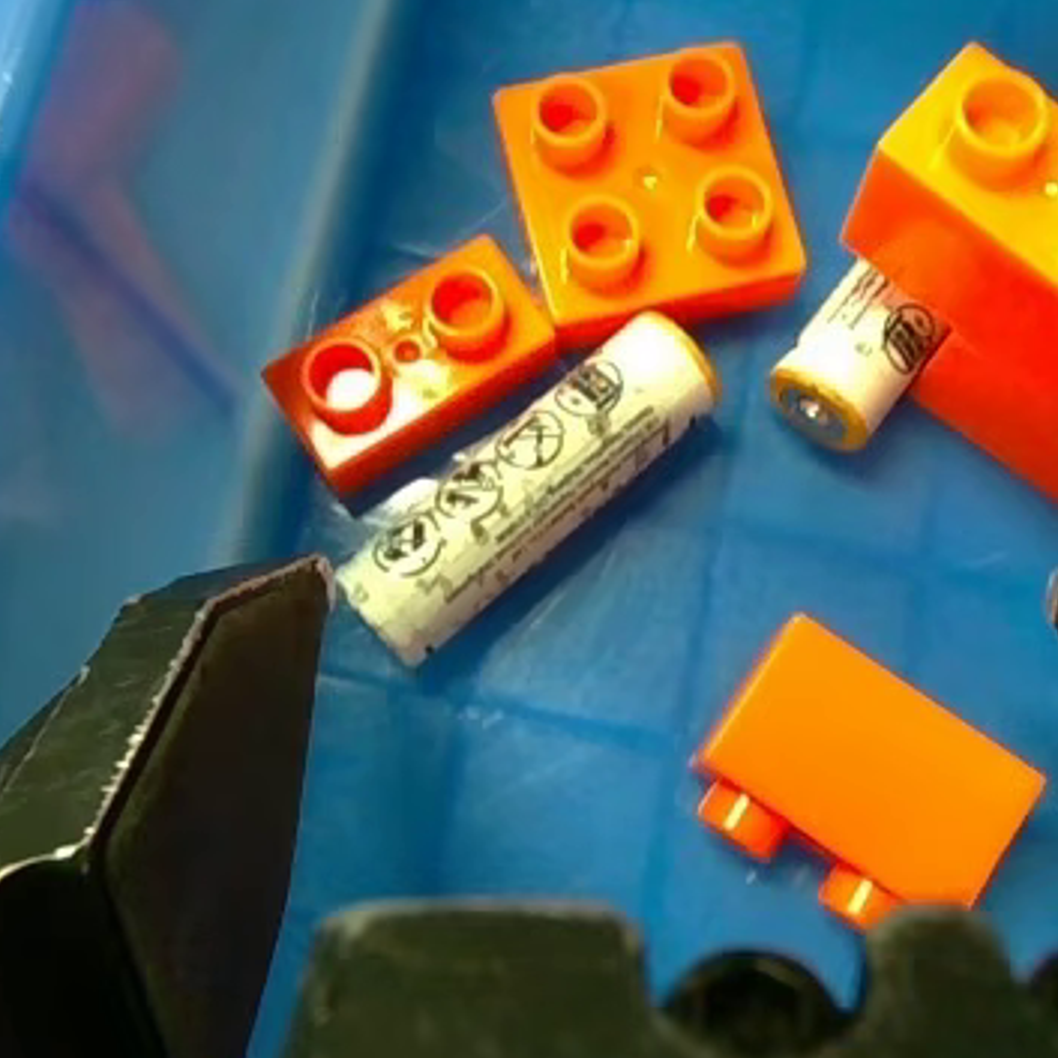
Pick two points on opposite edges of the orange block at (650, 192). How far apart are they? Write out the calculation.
Physical size ≈ 3.0 cm
Edges: (525, 224), (775, 161)
Size in pixels = √((775 − 525)² + (224 − 161)²) = 258 px
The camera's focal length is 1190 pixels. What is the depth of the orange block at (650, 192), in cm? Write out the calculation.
Depth = focal length × physical size ÷ size in pixels = 1190 × 3.0 ÷ 258 = 13.8 cm
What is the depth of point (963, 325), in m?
0.122
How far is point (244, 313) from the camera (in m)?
0.128
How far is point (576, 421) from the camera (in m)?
0.123
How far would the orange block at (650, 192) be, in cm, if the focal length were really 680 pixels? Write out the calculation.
Depth = focal length × physical size ÷ size in pixels = 680 × 3.0 ÷ 258 = 7.9 cm
